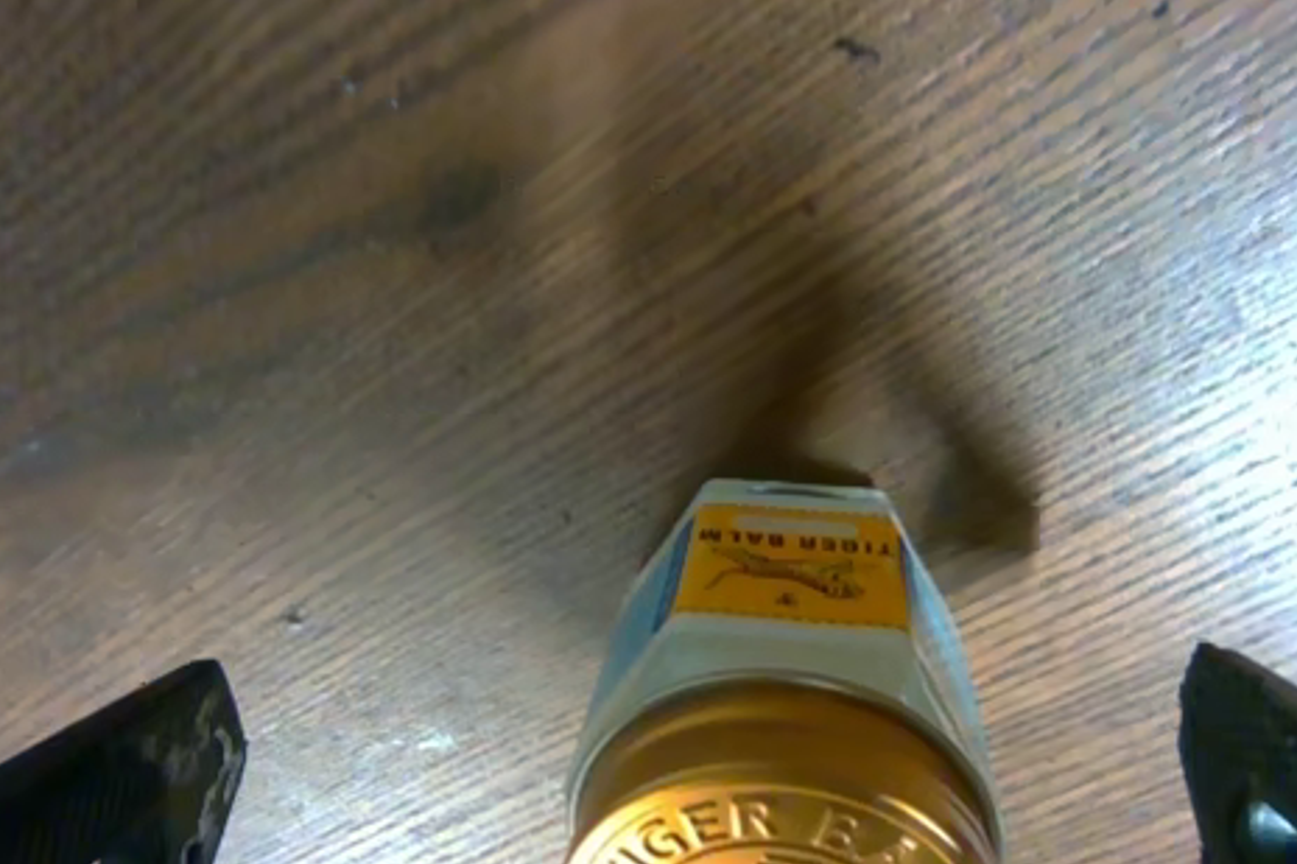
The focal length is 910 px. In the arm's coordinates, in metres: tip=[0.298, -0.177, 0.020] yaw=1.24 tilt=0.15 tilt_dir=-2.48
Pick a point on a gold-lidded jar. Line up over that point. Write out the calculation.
Gold-lidded jar: pixel (784, 717)
Where the gripper would land: (671, 713)
Error right in the picture ≈ 0.012 m
Error up in the picture ≈ 0.012 m
Picture right, in the arm's axes = (cos(yaw), sin(yaw)) = (cos(1.24), sin(1.24)) = (0.325, 0.946)
Picture up, in the arm's axes = (-sin(yaw), cos(yaw)) = (-0.946, 0.325)
Move = error right * picture right + error up * picture up = 0.012 * (0.325, 0.946) + 0.012 * (-0.946, 0.325) = (-0.007, 0.015) m
Goal = tip + move = (0.298, -0.177) + (-0.007, 0.015) = (0.291, -0.162) m
Distance to move = sqrt((-0.007)^2 + 0.015^2) = 0.017 m
Already lined up (within 0.02 m)? 0.017 < 0.02, so yes
